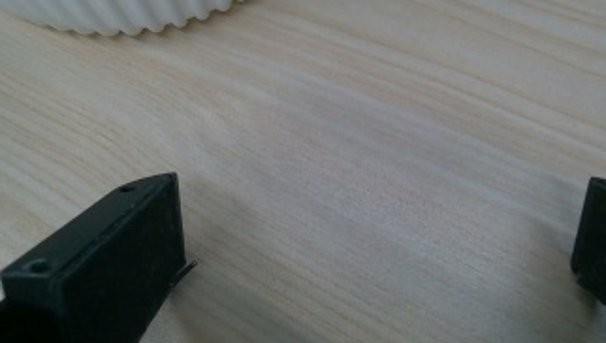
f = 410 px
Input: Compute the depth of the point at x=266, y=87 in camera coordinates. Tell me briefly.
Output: Estimated at 16.3 cm.
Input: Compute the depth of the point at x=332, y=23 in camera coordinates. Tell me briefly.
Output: Estimated at 17.4 cm.
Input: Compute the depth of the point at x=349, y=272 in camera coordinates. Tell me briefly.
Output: Estimated at 13.1 cm.
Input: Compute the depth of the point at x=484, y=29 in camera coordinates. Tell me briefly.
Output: Estimated at 16.5 cm.
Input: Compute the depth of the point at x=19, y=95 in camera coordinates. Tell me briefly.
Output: Estimated at 17.6 cm.
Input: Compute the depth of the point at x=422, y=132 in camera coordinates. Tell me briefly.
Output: Estimated at 14.8 cm.
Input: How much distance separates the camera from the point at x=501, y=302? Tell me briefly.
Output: Approximately 12.2 cm.
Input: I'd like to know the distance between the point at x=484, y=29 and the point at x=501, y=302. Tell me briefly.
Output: Best guess: 11.0 cm.
